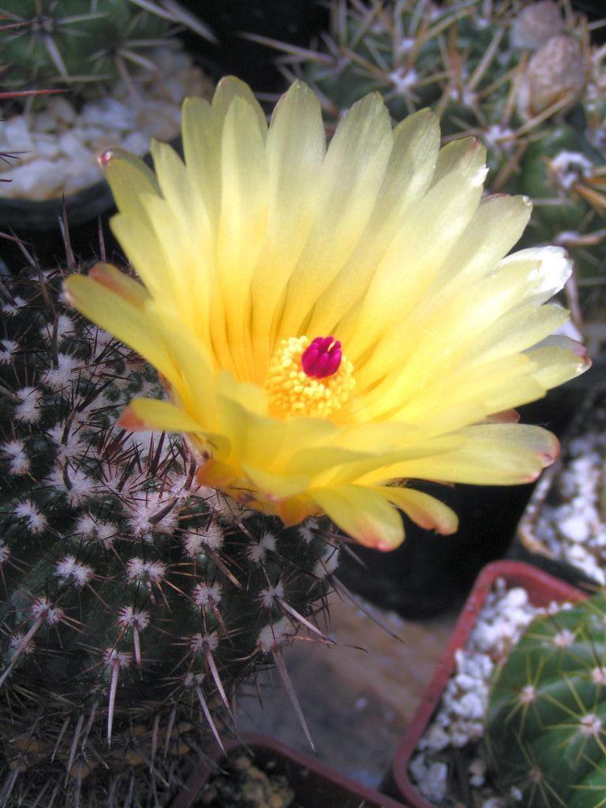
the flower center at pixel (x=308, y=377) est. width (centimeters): 1.2
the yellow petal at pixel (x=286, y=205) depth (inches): 6.7
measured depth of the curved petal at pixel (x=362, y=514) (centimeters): 14.9
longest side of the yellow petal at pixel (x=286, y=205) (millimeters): 36
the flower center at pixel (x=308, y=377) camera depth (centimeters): 17.9
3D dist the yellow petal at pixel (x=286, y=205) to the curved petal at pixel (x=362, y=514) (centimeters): 4.3
